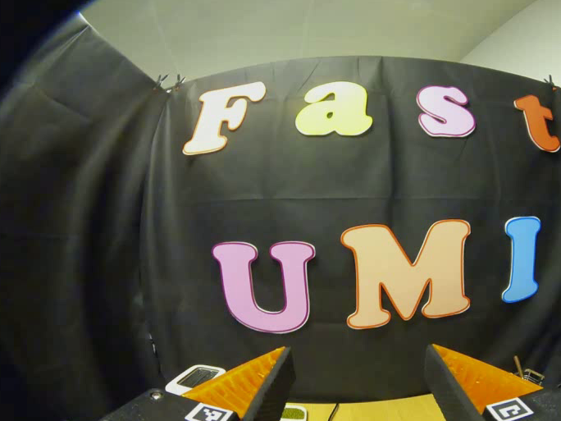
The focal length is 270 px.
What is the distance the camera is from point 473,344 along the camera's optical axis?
509 millimetres

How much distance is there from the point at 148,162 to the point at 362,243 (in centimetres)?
84.2

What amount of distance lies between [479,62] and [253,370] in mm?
2161

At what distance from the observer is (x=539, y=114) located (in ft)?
1.753

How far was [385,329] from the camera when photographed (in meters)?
0.582

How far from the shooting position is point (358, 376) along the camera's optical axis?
58.3 centimetres

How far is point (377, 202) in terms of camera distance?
2.128 feet

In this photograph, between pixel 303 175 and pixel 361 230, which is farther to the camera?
pixel 303 175

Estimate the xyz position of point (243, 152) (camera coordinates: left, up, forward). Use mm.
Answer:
(125, 207, 812)

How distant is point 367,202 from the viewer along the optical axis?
2.154 feet

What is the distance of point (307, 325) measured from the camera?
0.638m

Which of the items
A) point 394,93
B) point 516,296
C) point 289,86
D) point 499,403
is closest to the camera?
point 499,403

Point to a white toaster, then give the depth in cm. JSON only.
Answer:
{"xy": [195, 377], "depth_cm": 58.8}

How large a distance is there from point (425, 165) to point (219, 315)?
0.777 m

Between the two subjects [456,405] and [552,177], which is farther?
[552,177]

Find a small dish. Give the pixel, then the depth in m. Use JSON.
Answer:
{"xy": [292, 416], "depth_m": 0.532}

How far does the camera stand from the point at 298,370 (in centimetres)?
62.7

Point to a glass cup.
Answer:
(527, 372)

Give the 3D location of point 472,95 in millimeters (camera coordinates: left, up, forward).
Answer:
(-624, 490, 657)

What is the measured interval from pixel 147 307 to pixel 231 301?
1.121ft
